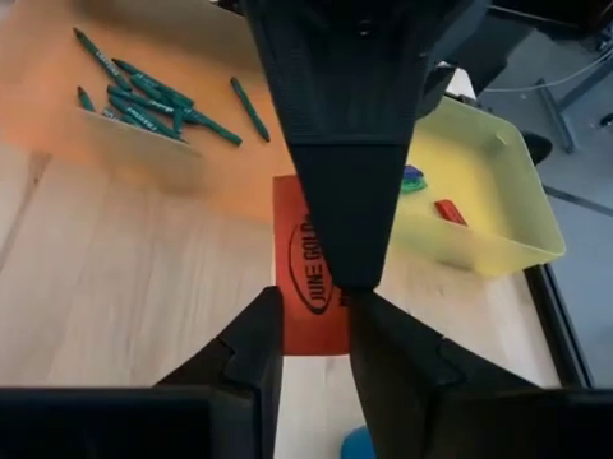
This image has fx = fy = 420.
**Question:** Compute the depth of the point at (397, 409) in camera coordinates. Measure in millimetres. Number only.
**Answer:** 72

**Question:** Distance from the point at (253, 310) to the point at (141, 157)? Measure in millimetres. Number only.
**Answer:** 254

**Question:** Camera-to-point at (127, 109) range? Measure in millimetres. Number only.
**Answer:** 355

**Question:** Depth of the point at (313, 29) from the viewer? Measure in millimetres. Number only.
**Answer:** 95

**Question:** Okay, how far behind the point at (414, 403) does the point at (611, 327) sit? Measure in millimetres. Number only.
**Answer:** 1892

